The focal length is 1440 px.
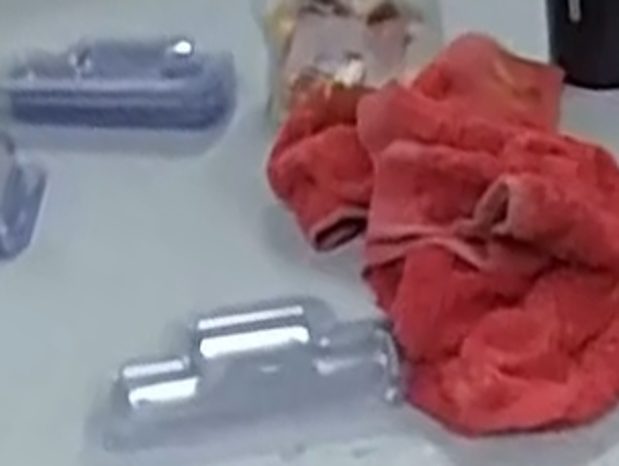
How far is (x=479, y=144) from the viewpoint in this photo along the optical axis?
625mm

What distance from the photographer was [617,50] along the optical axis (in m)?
0.780

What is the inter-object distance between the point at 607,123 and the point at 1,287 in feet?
1.083

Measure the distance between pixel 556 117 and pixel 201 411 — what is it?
28.6cm

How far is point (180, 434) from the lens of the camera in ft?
1.958

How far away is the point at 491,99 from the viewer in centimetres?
72.4

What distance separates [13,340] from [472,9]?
52.1 cm

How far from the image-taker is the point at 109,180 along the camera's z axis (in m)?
0.754

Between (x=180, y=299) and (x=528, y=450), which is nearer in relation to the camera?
(x=528, y=450)

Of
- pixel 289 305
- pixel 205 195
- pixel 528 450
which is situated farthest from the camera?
pixel 205 195

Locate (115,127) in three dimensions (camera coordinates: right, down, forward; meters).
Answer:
(-0.105, -0.057, 0.781)

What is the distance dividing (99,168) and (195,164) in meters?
0.053

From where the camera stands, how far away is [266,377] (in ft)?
2.030

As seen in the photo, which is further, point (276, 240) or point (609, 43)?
point (609, 43)

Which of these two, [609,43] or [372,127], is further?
[609,43]

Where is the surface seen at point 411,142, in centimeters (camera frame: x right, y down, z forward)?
(4.5, -4.0, 63.1)

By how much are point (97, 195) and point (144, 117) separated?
5.7 cm

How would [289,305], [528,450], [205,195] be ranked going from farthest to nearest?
[205,195], [289,305], [528,450]

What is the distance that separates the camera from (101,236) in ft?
2.360

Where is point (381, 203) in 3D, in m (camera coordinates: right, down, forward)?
(0.030, -0.013, 0.615)

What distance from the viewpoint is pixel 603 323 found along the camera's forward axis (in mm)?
601

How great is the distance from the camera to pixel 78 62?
2.651 ft

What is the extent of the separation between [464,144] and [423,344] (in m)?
0.092
